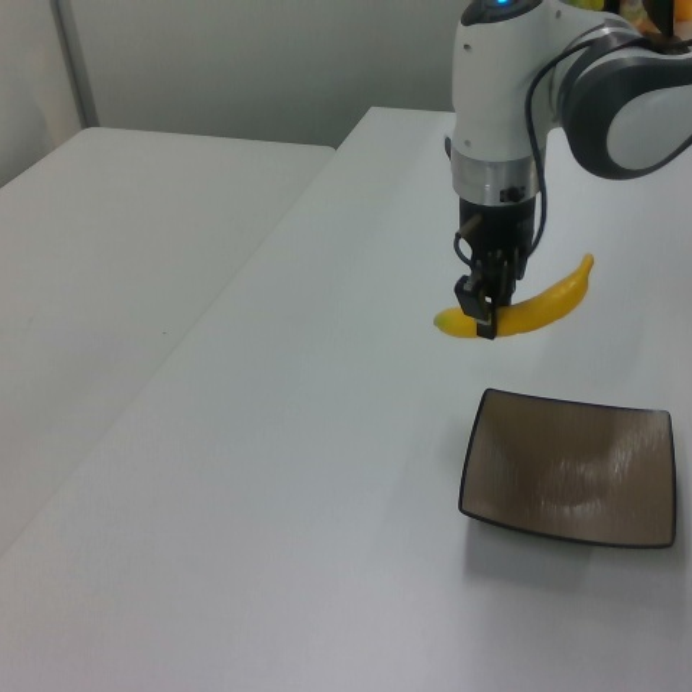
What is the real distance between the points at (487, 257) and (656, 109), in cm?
23.6
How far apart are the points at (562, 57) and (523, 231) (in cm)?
17.1
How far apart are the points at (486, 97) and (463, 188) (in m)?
0.10
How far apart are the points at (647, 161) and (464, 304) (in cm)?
25.2
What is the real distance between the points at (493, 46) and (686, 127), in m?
0.17
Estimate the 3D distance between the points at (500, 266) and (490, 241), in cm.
4.2
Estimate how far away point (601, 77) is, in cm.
70.6
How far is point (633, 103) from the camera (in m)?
0.69
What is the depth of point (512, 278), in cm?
94.6
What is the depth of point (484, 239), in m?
0.87
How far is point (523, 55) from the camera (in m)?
0.74
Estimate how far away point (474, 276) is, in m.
0.89
